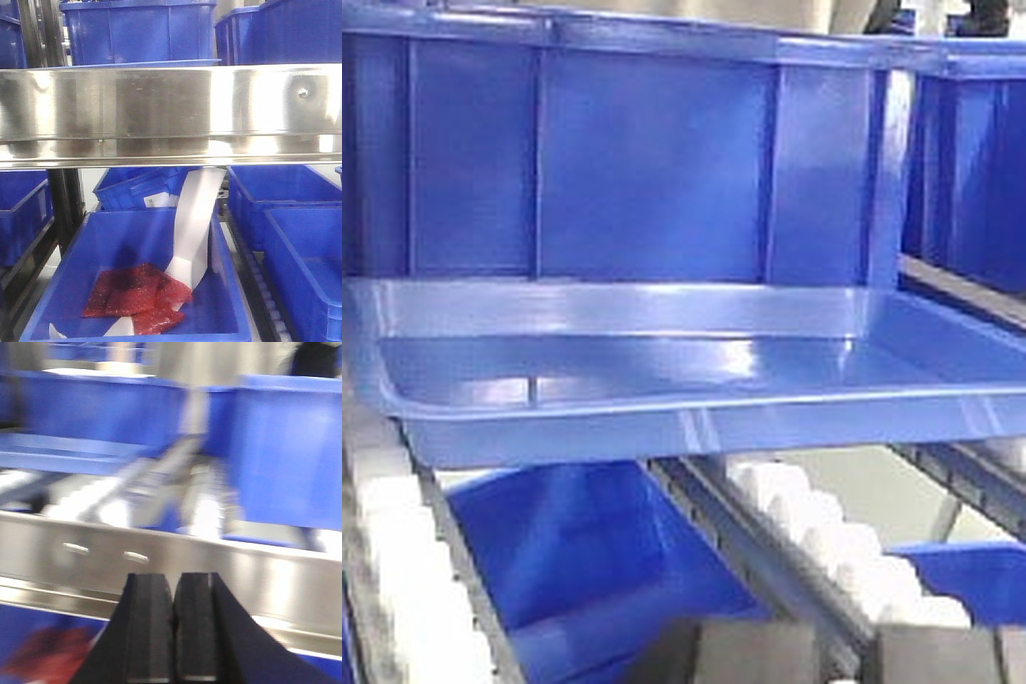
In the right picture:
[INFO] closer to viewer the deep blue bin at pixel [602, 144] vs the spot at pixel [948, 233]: the deep blue bin at pixel [602, 144]
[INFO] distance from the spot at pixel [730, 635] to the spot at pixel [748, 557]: 53.5cm
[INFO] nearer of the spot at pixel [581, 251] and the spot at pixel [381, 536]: the spot at pixel [381, 536]
